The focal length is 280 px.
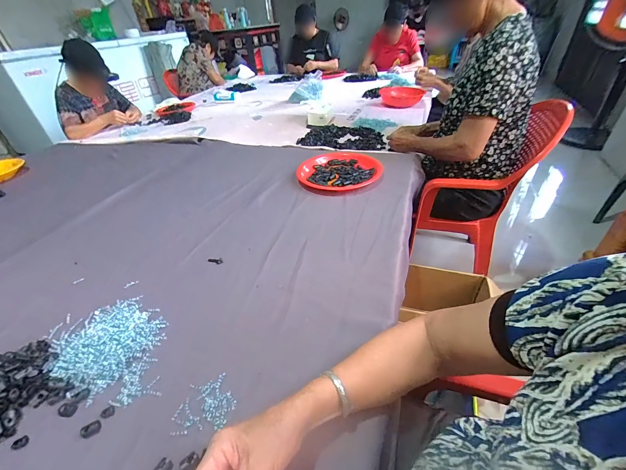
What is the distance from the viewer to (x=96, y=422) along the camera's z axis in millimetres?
379

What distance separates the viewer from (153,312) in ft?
1.710

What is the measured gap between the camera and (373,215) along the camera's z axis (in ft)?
2.302

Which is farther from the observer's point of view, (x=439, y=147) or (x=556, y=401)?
(x=439, y=147)

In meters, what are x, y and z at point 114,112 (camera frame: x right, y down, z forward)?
(-1.164, -0.717, 1.652)

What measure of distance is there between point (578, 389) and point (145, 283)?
667mm

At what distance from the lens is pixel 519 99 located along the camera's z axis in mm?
775

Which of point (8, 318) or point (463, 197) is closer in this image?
point (8, 318)

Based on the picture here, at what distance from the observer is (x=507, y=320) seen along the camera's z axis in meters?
0.276

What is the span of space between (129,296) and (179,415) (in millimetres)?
287

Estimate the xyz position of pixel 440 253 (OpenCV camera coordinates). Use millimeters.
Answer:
(625, 89, 1380)

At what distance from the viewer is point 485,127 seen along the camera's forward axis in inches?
30.37

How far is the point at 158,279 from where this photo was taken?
23.45 inches

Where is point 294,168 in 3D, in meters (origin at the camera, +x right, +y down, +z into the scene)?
(-0.084, -0.300, 1.265)

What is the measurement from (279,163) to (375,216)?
70.5 centimetres

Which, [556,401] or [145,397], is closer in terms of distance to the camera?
[556,401]

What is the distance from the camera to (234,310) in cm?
51.2

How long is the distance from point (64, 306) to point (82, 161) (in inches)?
41.93

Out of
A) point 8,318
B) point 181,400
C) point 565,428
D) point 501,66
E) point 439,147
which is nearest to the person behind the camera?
point 565,428

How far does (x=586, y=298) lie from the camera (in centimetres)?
21.5

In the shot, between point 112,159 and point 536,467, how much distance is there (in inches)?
65.24

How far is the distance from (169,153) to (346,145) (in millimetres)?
842

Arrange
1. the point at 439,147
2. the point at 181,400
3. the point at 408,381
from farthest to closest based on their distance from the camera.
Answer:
the point at 439,147 → the point at 181,400 → the point at 408,381
